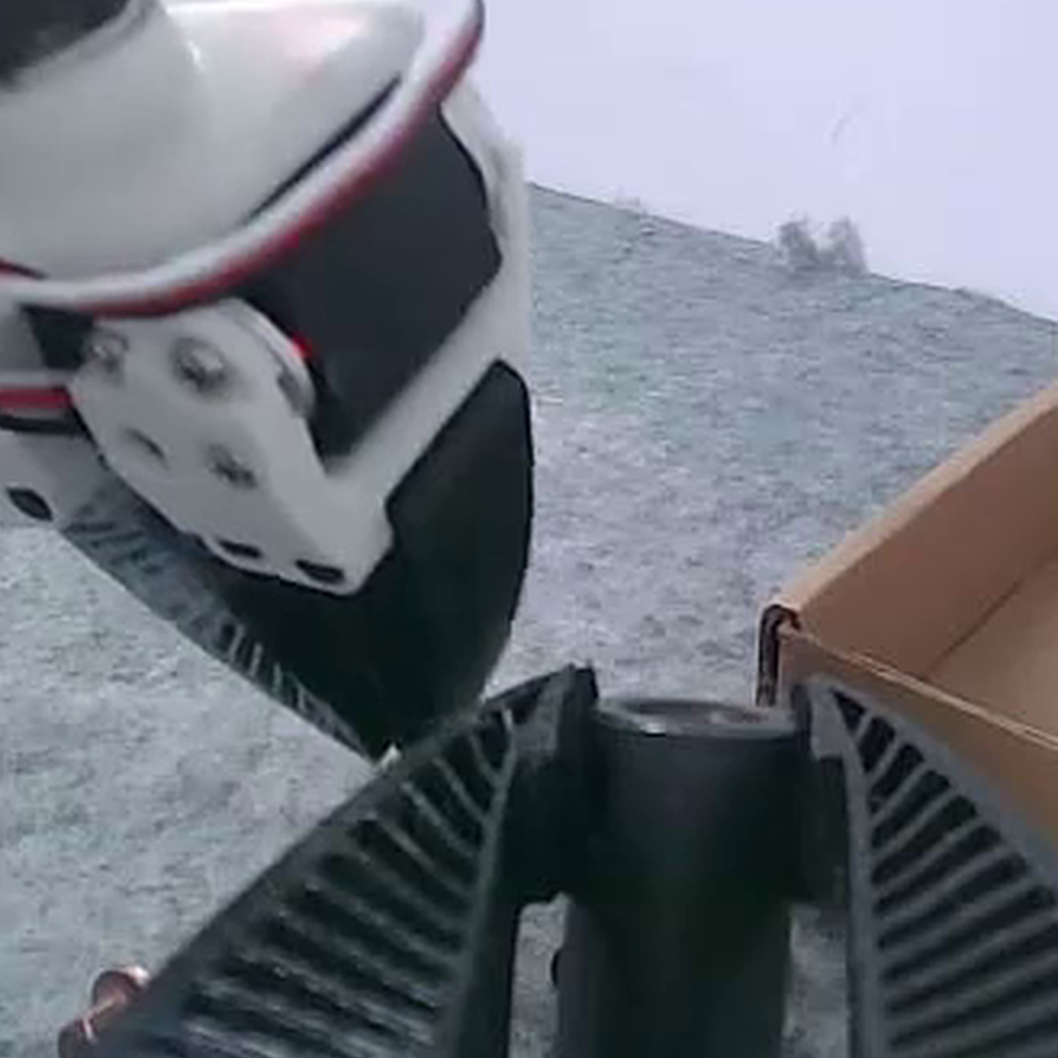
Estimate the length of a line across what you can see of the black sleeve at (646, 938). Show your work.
Actual size ~ 1.9 cm
Edges: (566, 926), (788, 961)
Size in the image = sqrt((788 - 566)**2 + (961 - 926)**2) = 225 px
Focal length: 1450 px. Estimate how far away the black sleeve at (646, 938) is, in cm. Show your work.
Distance = focal length * actual size / size in the image = 1450 * 1.9 / 225 = 12.2 cm
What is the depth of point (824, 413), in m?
0.427
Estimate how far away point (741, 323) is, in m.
0.497
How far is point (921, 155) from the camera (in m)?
0.530
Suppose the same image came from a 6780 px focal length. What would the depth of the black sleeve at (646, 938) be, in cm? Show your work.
Distance = focal length * actual size / size in the image = 6780 * 1.9 / 225 = 57.3 cm
